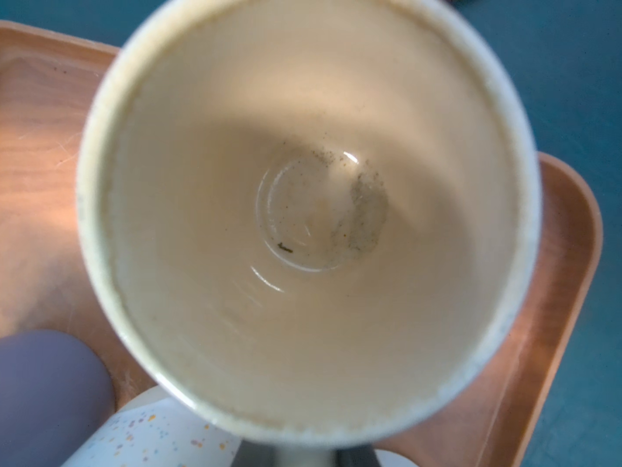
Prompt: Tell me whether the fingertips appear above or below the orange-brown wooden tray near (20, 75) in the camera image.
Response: Below

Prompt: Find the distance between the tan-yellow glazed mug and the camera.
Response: 12.1 cm

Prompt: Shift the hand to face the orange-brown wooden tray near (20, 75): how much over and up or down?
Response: 13.8 cm to the left, 9.1 cm up

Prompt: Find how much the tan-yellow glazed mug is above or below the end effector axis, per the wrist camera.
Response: 5.7 cm up

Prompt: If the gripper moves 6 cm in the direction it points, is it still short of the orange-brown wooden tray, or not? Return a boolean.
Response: True

